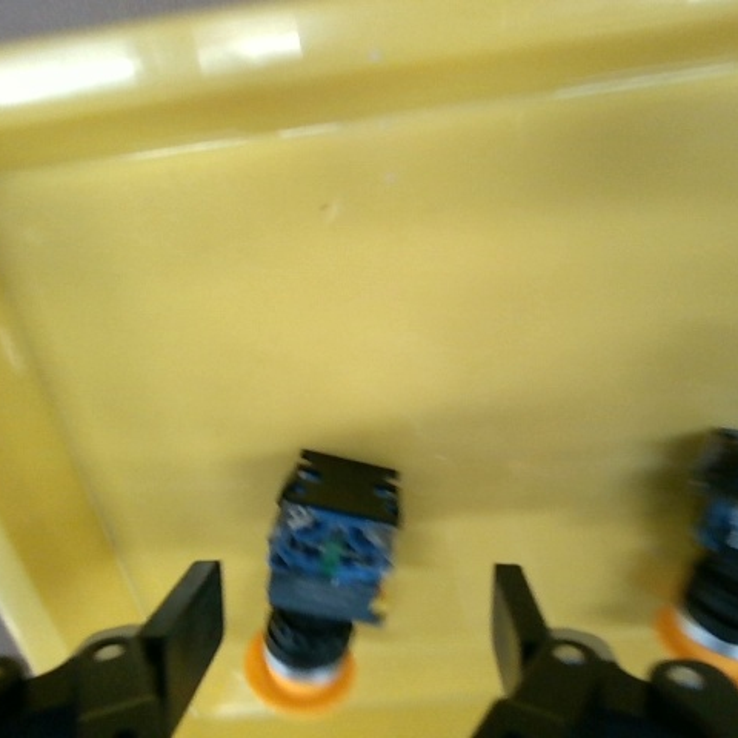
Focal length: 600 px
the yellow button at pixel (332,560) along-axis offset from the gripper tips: 1.1cm
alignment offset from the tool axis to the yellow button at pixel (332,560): 0.9cm left / 0.3cm up
